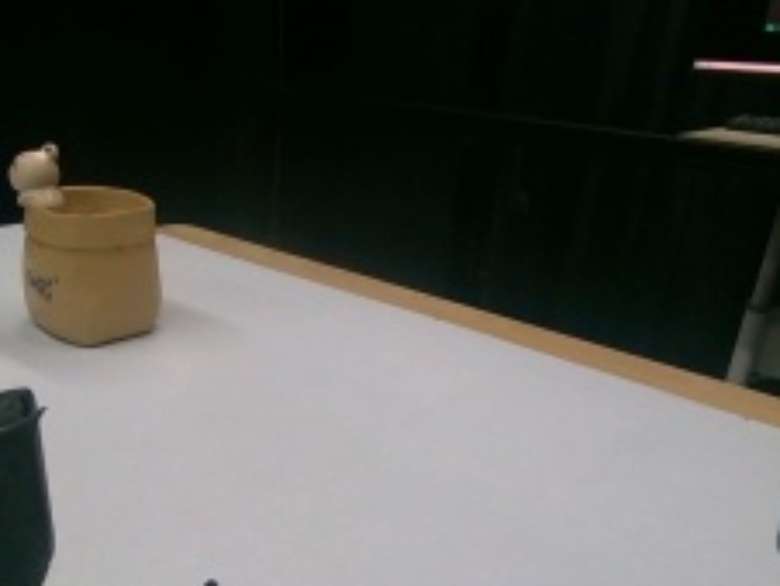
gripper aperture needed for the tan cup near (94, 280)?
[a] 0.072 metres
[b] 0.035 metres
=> [a]
